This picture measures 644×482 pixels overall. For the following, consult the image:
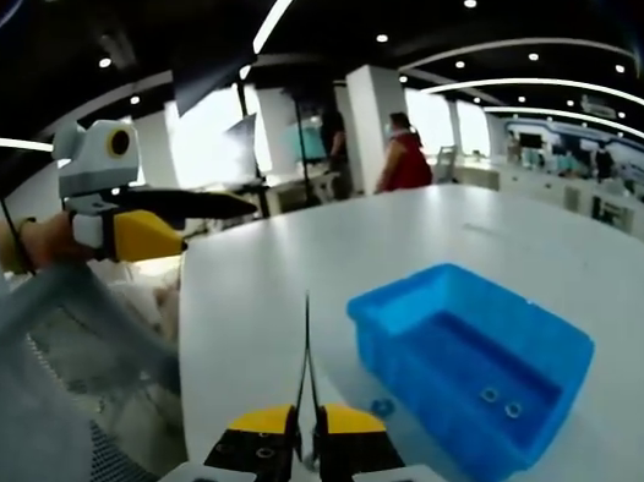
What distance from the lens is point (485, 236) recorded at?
0.45 metres

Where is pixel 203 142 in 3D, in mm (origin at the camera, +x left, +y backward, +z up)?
(1826, -3625, 1627)

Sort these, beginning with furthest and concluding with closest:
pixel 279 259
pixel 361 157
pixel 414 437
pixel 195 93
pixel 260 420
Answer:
pixel 361 157, pixel 195 93, pixel 279 259, pixel 414 437, pixel 260 420

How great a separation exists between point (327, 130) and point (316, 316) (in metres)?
2.20

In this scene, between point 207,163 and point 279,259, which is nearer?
point 279,259

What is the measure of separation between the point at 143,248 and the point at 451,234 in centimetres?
50.5

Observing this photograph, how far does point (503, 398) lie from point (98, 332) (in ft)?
1.12

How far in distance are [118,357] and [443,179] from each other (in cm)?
211.7

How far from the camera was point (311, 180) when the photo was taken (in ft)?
7.36

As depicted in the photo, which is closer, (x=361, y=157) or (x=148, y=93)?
(x=148, y=93)

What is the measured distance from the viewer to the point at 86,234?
4.71 inches

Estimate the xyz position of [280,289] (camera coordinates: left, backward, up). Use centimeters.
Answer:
(5.6, -34.6, -6.6)

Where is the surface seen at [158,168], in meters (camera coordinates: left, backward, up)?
(2.550, -3.439, 1.254)

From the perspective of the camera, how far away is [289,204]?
2757mm

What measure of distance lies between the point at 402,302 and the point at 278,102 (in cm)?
454.7

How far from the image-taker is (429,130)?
458.4cm

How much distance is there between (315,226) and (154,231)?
498 millimetres

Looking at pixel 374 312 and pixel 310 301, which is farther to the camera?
pixel 310 301

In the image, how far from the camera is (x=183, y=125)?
3.44 metres

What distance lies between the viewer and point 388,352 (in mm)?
154

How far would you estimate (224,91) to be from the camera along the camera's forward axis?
3.55 m

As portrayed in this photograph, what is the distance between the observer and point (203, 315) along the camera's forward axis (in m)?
0.30

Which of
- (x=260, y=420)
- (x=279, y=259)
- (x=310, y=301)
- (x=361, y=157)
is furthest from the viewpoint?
(x=361, y=157)
